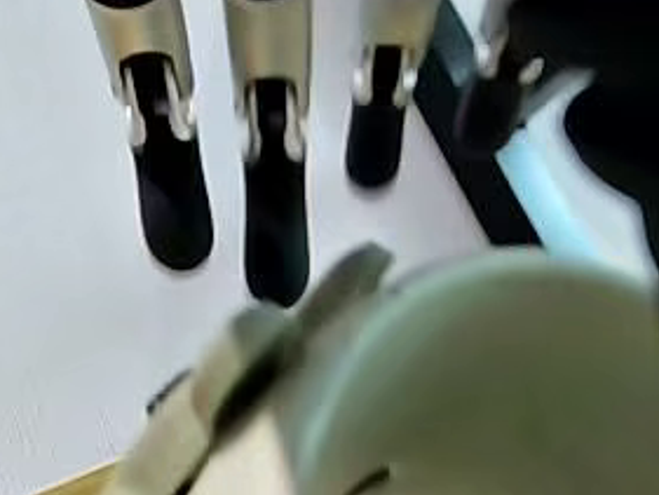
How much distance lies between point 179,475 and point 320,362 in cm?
1.9

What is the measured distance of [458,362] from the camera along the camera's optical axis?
0.297ft

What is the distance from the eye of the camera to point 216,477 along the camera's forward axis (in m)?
0.07

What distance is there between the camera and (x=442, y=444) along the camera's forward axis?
101mm

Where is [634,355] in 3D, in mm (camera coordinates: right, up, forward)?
(38, -13, 88)

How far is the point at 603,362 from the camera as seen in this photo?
90mm

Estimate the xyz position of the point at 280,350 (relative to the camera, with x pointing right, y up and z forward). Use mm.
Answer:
(-5, -11, 75)

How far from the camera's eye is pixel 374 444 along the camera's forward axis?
91 millimetres

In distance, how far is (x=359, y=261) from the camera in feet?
0.29

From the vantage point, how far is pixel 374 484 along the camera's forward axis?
0.10 m

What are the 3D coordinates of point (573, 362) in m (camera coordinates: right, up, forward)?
(0.031, -0.015, 0.091)

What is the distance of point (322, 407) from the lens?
0.239 feet

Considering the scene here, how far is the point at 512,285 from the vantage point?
0.266 feet
